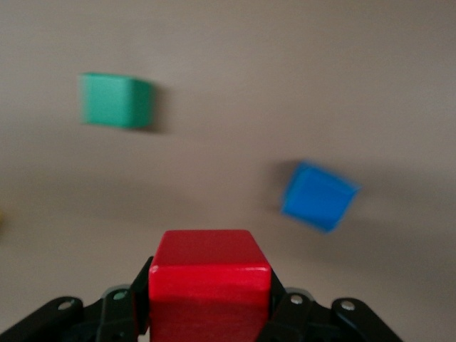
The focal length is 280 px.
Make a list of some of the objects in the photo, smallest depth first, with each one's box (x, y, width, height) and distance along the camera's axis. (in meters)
- blue block: [281, 162, 80, 70], 0.252 m
- green block: [80, 73, 75, 55], 0.267 m

